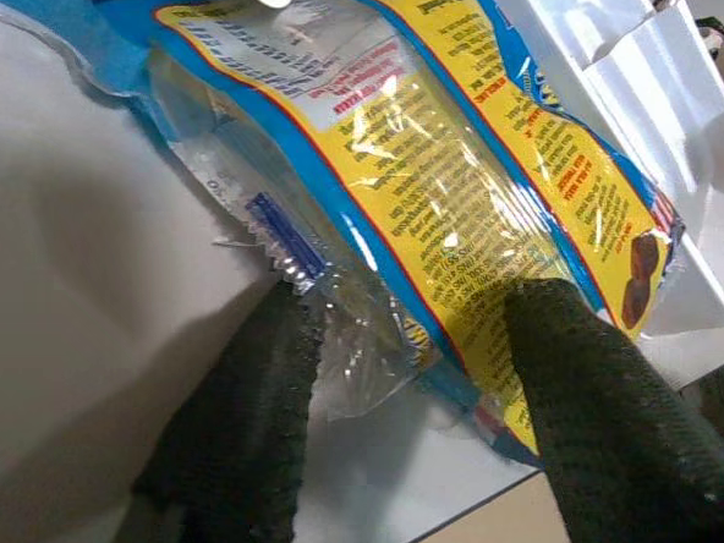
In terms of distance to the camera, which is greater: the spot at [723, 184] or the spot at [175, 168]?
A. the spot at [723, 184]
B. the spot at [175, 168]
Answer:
A.
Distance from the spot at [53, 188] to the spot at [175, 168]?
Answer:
2.2 cm
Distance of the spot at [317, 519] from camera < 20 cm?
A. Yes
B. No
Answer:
A.
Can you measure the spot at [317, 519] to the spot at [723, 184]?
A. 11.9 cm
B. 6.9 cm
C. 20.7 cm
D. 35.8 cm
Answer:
C.
